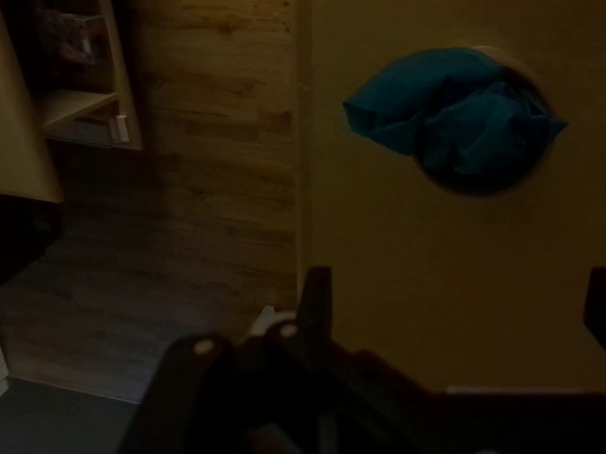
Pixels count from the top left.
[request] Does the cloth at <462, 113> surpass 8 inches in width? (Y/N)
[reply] N.
